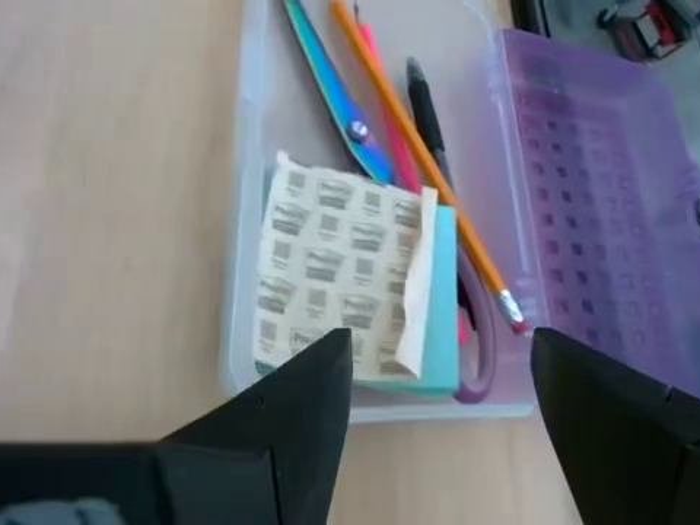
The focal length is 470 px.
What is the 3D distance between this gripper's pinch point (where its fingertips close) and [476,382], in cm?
7.8

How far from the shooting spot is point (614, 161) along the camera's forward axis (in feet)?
0.955

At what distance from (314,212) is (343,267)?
0.023 meters

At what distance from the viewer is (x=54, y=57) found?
15.5 centimetres

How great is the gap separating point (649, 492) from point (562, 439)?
0.085ft

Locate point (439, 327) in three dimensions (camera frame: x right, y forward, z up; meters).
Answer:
(0.031, 0.161, -0.022)

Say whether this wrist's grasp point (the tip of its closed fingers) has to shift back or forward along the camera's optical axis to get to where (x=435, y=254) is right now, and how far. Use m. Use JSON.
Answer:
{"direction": "forward", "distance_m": 0.067}

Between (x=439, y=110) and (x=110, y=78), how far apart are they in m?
0.150

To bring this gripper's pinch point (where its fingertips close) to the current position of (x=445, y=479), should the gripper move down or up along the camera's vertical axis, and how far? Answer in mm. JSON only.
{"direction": "down", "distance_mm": 68}

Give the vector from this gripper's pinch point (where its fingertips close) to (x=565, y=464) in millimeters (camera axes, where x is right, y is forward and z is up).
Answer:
(20, -21, -20)

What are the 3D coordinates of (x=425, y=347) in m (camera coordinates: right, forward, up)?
(0.025, 0.155, -0.028)

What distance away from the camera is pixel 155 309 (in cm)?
14.9

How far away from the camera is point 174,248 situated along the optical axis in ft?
0.515

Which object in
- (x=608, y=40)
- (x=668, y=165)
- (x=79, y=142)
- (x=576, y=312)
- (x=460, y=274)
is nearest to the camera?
(x=79, y=142)

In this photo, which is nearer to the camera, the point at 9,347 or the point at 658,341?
the point at 9,347

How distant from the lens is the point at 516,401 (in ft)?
0.567

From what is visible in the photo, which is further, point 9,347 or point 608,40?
point 608,40

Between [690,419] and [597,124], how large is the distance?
29.0 cm

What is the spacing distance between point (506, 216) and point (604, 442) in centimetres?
15.1

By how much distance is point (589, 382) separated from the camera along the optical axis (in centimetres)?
7.5

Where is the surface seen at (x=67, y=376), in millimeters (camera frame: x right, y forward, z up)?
(-74, 132, -30)

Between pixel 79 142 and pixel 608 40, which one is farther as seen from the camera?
pixel 608 40

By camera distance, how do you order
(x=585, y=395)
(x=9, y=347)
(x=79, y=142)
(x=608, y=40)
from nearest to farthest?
(x=585, y=395) → (x=9, y=347) → (x=79, y=142) → (x=608, y=40)

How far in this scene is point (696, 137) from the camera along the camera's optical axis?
117.91 inches

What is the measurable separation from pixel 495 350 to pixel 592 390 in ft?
0.392

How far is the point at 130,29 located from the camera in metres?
0.172

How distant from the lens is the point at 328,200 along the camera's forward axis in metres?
0.173
